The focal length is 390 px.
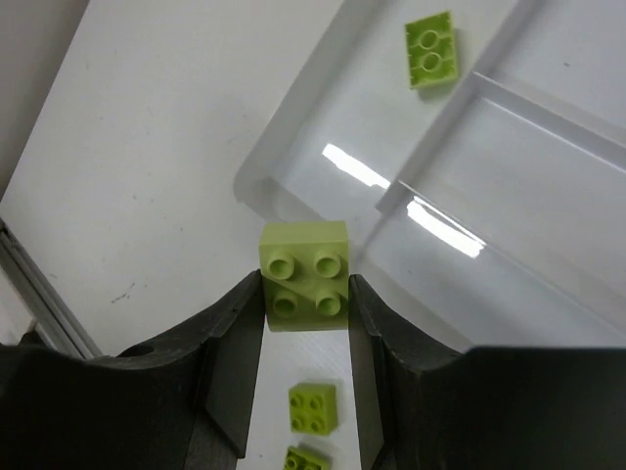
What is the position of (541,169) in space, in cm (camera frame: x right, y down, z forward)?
(14.0, -4.0, 24.3)

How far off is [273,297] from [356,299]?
38 millimetres

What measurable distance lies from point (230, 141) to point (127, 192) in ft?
0.47

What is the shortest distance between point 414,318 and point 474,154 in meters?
0.12

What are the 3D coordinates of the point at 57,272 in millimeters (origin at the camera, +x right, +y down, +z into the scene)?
(-317, 48, 455)

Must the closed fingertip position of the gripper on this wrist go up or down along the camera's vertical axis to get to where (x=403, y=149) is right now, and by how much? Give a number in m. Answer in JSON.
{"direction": "up", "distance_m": 0.080}

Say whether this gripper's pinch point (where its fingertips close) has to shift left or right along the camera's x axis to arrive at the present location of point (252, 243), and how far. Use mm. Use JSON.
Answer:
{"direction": "left", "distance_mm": 54}

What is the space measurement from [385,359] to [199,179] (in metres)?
0.33

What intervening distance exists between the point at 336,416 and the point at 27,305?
40.8cm

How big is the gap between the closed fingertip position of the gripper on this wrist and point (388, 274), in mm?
143

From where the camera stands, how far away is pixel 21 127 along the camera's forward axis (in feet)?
1.64

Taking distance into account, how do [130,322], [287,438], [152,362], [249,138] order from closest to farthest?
[152,362] < [287,438] < [249,138] < [130,322]

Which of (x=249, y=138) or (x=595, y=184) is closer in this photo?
(x=595, y=184)

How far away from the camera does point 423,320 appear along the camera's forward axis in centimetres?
26.9

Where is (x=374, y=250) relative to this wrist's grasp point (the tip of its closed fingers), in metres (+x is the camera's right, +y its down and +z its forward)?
(0.045, -0.006, 0.137)

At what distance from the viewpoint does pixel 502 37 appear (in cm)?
24.6

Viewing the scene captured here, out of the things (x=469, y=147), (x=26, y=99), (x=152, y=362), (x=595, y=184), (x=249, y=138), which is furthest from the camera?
(x=26, y=99)

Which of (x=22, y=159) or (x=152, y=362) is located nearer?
(x=152, y=362)

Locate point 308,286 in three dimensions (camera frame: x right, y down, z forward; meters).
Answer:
(-0.005, 0.019, 0.138)

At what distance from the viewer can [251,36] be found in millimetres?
351

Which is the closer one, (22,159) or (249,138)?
(249,138)

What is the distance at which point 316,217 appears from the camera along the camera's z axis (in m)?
0.31

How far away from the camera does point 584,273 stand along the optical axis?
23.0 cm

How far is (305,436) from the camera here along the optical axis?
0.30 metres

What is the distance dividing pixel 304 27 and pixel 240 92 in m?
0.08

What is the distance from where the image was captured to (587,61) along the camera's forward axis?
235 millimetres

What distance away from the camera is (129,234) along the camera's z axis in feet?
1.33
